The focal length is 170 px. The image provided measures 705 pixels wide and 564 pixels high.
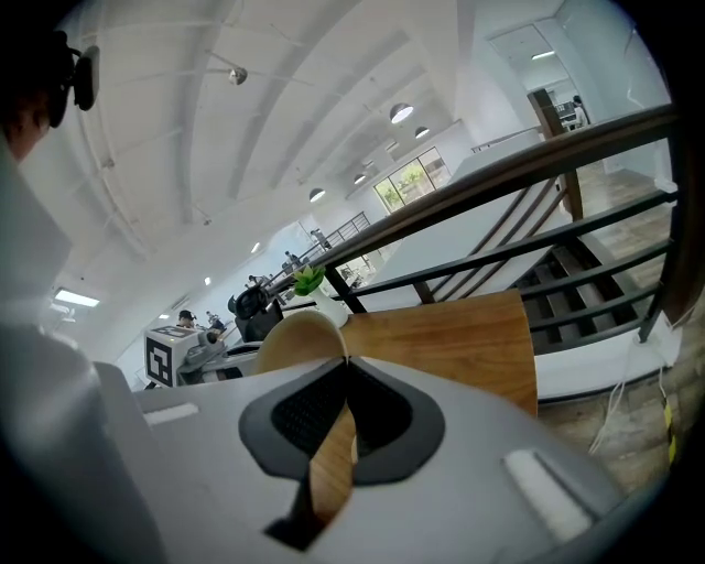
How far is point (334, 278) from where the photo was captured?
83.8 cm

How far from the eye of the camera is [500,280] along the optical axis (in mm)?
1616

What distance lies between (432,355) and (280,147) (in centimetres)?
516.6

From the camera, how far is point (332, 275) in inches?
32.87

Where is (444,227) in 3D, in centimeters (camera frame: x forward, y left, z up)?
(179.6, -113.4, 56.5)

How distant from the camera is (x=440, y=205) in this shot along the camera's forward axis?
40.4 cm

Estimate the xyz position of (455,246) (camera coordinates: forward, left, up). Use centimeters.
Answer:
(182.0, -129.2, 34.9)

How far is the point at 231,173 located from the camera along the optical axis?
11.077 ft

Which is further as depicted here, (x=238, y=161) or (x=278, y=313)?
(x=238, y=161)

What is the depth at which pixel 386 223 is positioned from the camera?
1.711ft

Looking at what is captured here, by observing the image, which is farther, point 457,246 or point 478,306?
point 457,246

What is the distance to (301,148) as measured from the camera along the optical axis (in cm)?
406.3

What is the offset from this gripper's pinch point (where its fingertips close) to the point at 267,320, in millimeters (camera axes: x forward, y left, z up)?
(988, 572, -266)

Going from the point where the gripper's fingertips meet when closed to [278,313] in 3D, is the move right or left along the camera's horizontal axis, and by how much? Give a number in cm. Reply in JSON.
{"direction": "left", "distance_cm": 57.5}

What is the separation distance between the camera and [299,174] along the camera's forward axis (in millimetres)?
5245

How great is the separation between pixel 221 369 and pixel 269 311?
43.70 inches

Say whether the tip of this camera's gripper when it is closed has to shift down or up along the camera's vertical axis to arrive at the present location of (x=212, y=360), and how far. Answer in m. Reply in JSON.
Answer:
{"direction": "down", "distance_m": 0.053}

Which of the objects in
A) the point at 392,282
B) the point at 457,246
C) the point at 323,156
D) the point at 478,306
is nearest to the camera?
the point at 478,306

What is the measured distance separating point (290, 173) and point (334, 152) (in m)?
1.691

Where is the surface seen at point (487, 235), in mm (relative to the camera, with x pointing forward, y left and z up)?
(1515, -1528, 439)

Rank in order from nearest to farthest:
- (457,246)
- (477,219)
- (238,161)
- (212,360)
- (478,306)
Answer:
(212,360)
(478,306)
(477,219)
(457,246)
(238,161)

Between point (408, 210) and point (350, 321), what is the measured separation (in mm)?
511

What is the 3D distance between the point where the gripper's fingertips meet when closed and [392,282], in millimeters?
593

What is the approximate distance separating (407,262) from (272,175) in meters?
4.847

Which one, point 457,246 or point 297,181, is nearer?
point 457,246

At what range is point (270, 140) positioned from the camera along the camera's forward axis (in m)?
3.152

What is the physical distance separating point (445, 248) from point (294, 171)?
529.6cm
